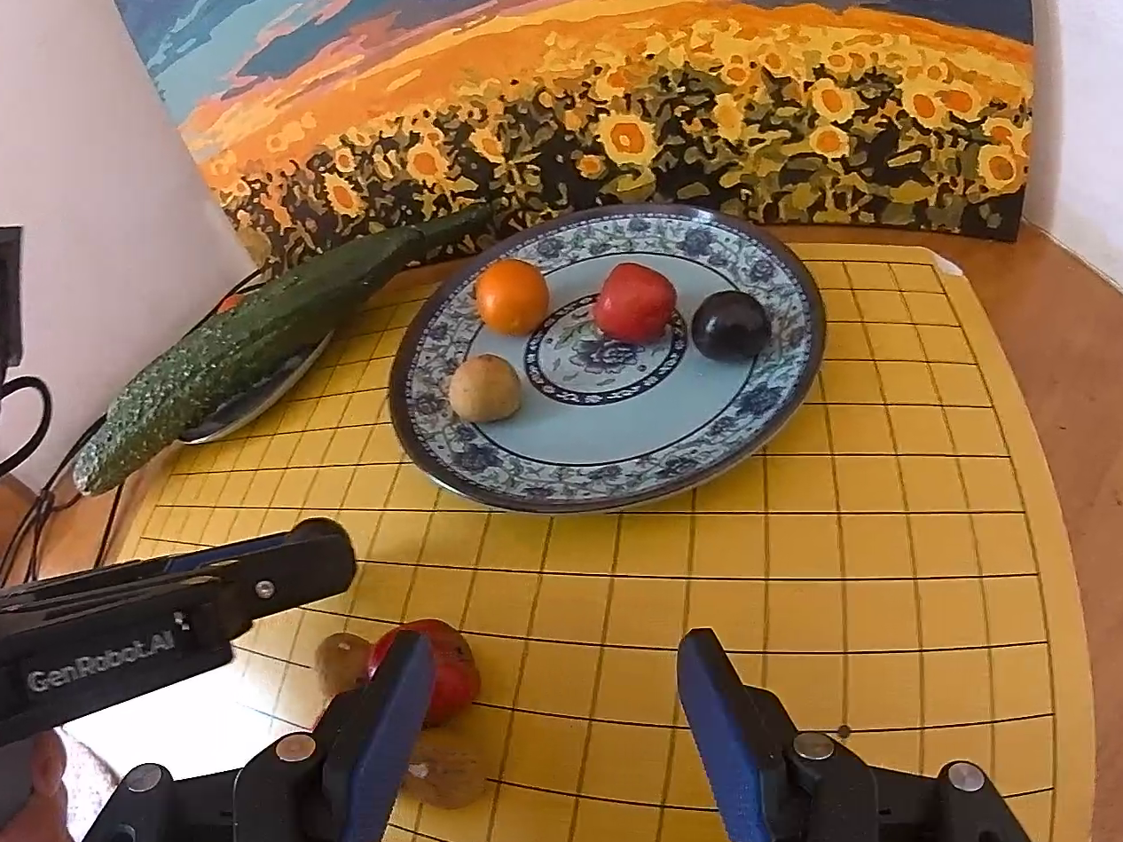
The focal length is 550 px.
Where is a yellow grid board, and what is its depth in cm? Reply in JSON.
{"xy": [879, 570], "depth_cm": 14.2}
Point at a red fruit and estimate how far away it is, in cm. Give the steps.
Position in the image: (633, 310)
Endpoints: (601, 290), (669, 320)
Size in the image = √((669 - 601)² + (320 - 290)²) = 74 px
True size ≈ 2.7 cm
Depth = focal length × true size / size in the image = 550 × 2.7 / 74 = 20.1 cm
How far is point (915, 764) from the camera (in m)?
0.11
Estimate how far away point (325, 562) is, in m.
0.15
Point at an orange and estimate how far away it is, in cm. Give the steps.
Position in the image: (510, 290)
Endpoints: (475, 297), (548, 297)
Size in the image = 548 - 475 = 73 px
True size ≈ 3.0 cm
Depth = focal length × true size / size in the image = 550 × 3.0 / 73 = 22.6 cm
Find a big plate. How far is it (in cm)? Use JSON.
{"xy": [613, 427], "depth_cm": 19.1}
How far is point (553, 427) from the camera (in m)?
0.20
